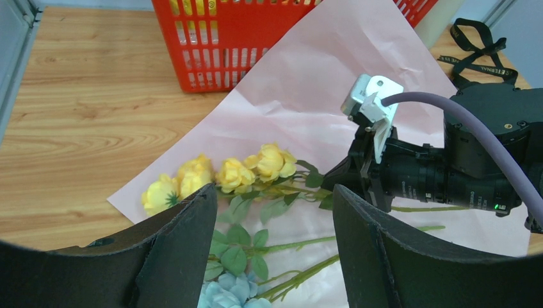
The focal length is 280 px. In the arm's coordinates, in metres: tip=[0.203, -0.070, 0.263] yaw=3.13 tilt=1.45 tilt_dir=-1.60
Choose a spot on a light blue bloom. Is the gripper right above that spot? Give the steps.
Light blue bloom: pixel (225, 293)
Where the gripper would land: (246, 265)
Error right in the picture ≈ -0.022 m
Error up in the picture ≈ -0.034 m
Picture right, in the arm's axes = (cos(yaw), sin(yaw)) = (cos(3.13), sin(3.13)) = (-1.000, 0.012)
Picture up, in the arm's axes = (-sin(yaw), cos(yaw)) = (-0.012, -1.000)
Move = error right × picture right + error up × picture up = -0.022 × (-1.000, 0.012) + (-0.034) × (-0.012, -1.000) = (0.022, 0.034) m
New position = tip + move = (0.203, -0.070) + (0.022, 0.034) = (0.225, -0.036) m
Length of the move = √(0.022² + 0.034²) = 0.040 m
Lined up (within 0.02 m)? 0.040 ≥ 0.02, so no
